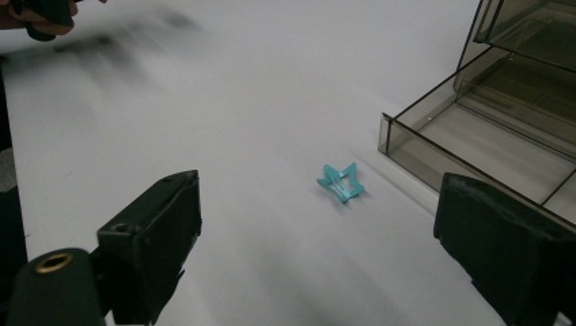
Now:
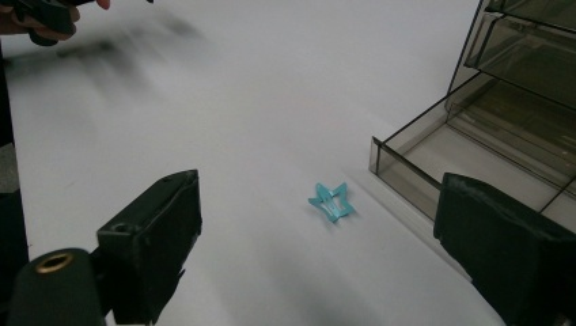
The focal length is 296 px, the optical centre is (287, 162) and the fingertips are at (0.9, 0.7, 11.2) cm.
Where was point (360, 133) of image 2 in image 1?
[367, 115]
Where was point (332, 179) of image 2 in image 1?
[340, 160]
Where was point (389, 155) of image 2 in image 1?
[401, 132]
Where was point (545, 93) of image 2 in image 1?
[562, 64]
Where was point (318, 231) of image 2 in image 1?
[327, 213]
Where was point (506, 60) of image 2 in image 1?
[516, 36]
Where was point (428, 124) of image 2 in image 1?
[437, 104]
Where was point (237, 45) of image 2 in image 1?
[236, 36]
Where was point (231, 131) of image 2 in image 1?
[233, 117]
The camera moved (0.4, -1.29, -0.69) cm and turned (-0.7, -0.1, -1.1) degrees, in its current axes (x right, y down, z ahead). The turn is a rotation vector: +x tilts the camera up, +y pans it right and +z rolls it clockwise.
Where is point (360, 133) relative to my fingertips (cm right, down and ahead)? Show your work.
Match in image 1: (367, 115)
Lens distortion: small
With the camera's turn undone = (367, 115) rotated by (0.7, 0.1, 1.1) degrees = (369, 113)
Shift in y = 113 - 133 = -20 px
Pixels from centre = 113 - 162 = -49 px
Depth = (focal length * move down - pixels from centre * move ahead) / shift = (296 * (-1.29) - (-49) * (-0.69)) / (-20) = (-381.84 - 33.81) / (-20) = -415.65 / (-20) = 20.8 cm
Right of the camera = (x - centre x) * depth / focal length = (360 - 287) * 20.8 / 296 = 5.1 cm
Down from the camera = (y - centre y) * depth / focal length = (133 - 162) * 20.8 / 296 = -2.0 cm
Offset = (right, down, depth) - fingertips = (5.1, -2.0, 20.8) - (0.9, 0.7, 11.2) = (4.2, -2.7, 9.6) cm
Between the fingers? no
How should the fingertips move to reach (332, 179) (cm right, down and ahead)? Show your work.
Match in image 1: (340, 160)
Lens distortion: small
With the camera's turn undone = (340, 160) rotated by (0.7, 0.1, 1.1) degrees = (341, 157)
Shift in y = 157 - 179 = -22 px
Pixels from centre = 157 - 162 = -5 px
Depth = (focal length * move down - pixels from centre * move ahead) / shift = (296 * (-1.29) - (-5) * (-0.69)) / (-22) = (-381.84 - 3.45) / (-22) = -385.29 / (-22) = 17.5 cm
Right of the camera = (x - centre x) * depth / focal length = (332 - 287) * 17.5 / 296 = 2.7 cm
Down from the camera = (y - centre y) * depth / focal length = (179 - 162) * 17.5 / 296 = 1.0 cm
Offset = (right, down, depth) - fingertips = (2.7, 1.0, 17.5) - (0.9, 0.7, 11.2) = (1.8, 0.3, 6.3) cm
Between the fingers? no
